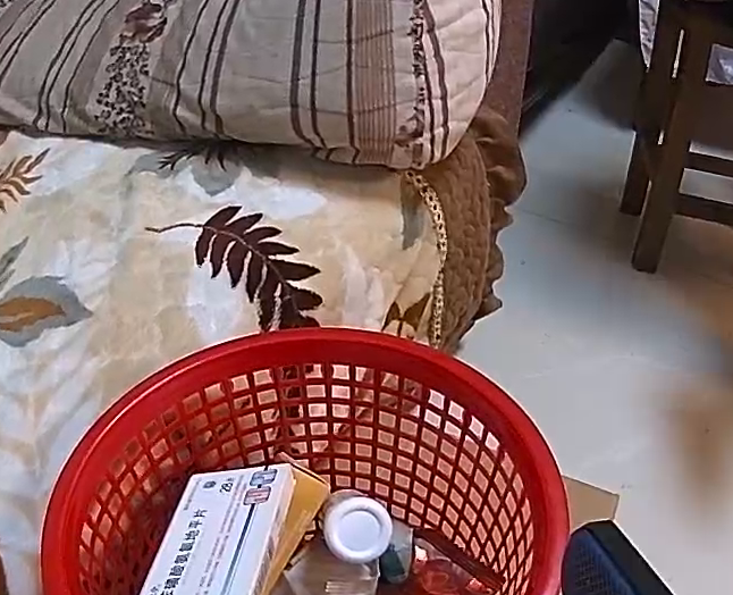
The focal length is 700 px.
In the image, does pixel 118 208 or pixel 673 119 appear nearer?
pixel 118 208

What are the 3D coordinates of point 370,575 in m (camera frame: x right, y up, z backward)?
(0.004, -0.129, -0.308)

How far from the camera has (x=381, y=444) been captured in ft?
1.189

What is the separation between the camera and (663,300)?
111.5cm

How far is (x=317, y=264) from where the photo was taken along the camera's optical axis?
1.433 ft

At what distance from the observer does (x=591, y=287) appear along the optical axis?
113.1cm

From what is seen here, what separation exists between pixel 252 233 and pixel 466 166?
0.216 m

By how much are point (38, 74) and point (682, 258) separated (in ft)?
3.631

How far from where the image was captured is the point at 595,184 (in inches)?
55.46

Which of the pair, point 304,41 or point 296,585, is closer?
point 296,585

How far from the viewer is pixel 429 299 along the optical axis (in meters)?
0.548

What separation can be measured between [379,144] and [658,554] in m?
0.593

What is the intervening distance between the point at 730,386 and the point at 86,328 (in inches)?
36.87

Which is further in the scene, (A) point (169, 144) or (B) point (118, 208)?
(A) point (169, 144)

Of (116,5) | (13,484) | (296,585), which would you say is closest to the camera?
(13,484)

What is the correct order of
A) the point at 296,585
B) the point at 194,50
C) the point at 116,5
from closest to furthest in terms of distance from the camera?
the point at 296,585 → the point at 194,50 → the point at 116,5

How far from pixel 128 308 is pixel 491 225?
0.360 m

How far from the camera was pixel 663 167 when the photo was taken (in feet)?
3.513

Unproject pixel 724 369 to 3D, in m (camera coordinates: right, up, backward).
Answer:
(0.565, -0.106, -0.987)

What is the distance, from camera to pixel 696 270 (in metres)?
1.182

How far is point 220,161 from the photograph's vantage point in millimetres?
511

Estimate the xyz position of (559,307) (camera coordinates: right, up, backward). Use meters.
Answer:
(0.311, -0.014, -1.088)

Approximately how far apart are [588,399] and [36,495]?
79.5cm
